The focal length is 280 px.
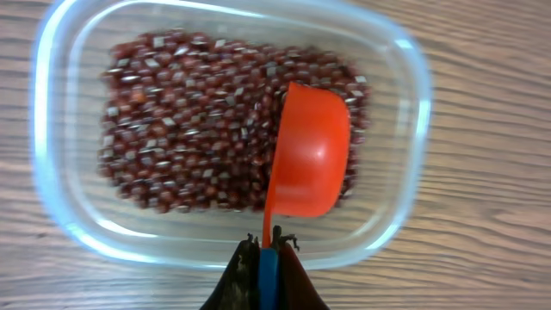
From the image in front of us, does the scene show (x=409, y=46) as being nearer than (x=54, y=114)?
No

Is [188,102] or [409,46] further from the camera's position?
[409,46]

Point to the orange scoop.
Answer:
[310,155]

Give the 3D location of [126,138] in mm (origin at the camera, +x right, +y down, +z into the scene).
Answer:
(-70, -7, 133)

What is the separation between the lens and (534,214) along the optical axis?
23.9cm

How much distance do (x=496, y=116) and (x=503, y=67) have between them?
0.037 metres

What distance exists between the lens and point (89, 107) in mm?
168

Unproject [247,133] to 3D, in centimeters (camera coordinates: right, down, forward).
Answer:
(-1.4, -1.1, 15.0)

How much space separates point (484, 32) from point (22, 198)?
1.088 ft

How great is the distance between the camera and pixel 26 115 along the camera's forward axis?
0.163 metres

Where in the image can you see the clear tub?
[51,129]

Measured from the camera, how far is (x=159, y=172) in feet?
0.462

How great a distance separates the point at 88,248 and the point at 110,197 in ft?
0.122

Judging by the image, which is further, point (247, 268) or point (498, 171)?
point (498, 171)

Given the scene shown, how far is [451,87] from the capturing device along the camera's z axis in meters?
0.206

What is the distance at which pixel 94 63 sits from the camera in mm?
165

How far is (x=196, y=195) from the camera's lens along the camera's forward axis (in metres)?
0.150

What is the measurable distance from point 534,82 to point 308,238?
0.215 m

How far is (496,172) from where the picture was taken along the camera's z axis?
0.225 metres
